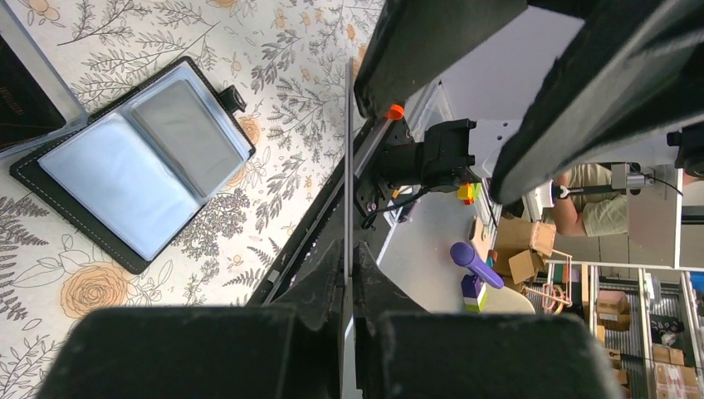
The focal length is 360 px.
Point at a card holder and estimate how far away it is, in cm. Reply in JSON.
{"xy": [118, 176], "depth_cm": 25.4}
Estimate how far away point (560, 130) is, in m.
0.071
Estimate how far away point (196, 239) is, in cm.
30.9
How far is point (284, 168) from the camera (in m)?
0.395
